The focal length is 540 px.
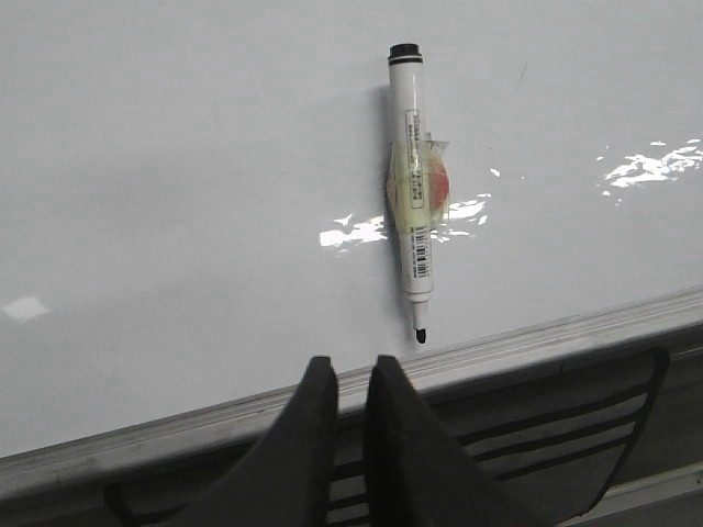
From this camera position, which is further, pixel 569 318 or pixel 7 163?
pixel 569 318

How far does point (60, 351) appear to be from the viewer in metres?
0.260

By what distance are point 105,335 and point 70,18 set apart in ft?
0.484

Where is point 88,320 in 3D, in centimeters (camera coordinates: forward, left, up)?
(26.0, 12.6, -3.8)

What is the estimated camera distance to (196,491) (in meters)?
0.292

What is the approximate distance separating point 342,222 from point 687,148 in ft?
0.614

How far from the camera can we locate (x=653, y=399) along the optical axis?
0.423m

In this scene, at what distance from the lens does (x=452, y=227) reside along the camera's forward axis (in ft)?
0.913

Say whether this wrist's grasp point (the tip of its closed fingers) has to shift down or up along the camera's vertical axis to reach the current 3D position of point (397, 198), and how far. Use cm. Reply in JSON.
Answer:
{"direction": "up", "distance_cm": 5.3}

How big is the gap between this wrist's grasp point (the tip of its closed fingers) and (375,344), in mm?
164

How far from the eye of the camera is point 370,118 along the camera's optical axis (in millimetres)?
269

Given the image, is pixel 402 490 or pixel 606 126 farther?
pixel 606 126

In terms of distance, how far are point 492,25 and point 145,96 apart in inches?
6.77

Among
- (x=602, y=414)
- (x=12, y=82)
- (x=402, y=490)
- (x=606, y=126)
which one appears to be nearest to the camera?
(x=402, y=490)

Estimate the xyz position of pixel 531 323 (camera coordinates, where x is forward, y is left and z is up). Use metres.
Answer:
(0.288, -0.094, -0.043)

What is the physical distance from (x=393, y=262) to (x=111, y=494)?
0.598ft

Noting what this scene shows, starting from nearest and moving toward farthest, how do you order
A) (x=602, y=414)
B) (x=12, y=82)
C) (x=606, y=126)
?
(x=12, y=82)
(x=606, y=126)
(x=602, y=414)

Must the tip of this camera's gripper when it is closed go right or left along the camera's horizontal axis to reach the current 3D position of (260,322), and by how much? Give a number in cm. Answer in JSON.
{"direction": "left", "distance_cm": 4.5}

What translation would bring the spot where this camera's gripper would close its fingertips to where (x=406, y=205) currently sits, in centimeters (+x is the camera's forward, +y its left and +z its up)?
(13.3, -2.6, 4.9)

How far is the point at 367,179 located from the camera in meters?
0.271

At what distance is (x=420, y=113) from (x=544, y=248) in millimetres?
101

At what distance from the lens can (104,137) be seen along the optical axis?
254mm

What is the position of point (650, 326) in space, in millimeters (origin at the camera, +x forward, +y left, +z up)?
(291, -159, -45)

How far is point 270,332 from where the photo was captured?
27.1cm

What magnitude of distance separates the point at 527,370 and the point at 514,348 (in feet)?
0.042

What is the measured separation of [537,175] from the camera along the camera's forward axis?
281 millimetres
